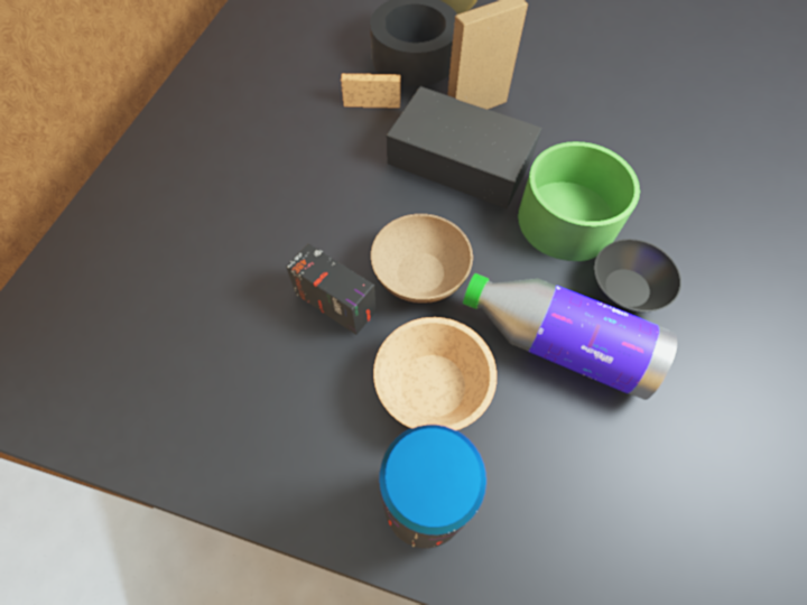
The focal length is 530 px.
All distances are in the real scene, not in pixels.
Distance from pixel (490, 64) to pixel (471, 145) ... 4.1 inches
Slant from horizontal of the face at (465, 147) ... 0 degrees
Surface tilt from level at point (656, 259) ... 58 degrees
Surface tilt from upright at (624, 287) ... 90 degrees
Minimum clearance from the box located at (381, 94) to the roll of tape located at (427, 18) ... 1.2 inches
